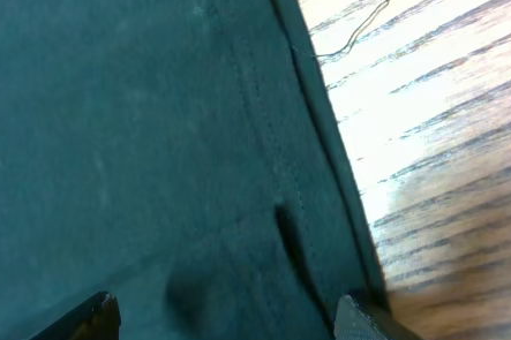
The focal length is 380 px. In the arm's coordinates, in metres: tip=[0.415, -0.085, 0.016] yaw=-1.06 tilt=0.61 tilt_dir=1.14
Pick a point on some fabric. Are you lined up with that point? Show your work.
Fabric: pixel (97, 133)
Spot straight below the gripper: (256, 289)
Error right in the picture ≈ -0.068 m
Error up in the picture ≈ 0.055 m
Picture right, in the arm's axes = (cos(yaw), sin(yaw)) = (cos(-1.06), sin(-1.06)) = (0.489, -0.872)
Picture up, in the arm's axes = (-sin(yaw), cos(yaw)) = (0.872, 0.489)
Move = error right × picture right + error up × picture up = -0.068 × (0.489, -0.872) + 0.055 × (0.872, 0.489) = (0.015, 0.086) m
Target = tip + move = (0.415, -0.085) + (0.015, 0.086) = (0.430, 0.001) m
Distance to move = √(0.015² + 0.086²) = 0.087 m
Lined up (within 0.02 m)? 0.087 ≥ 0.02, so no
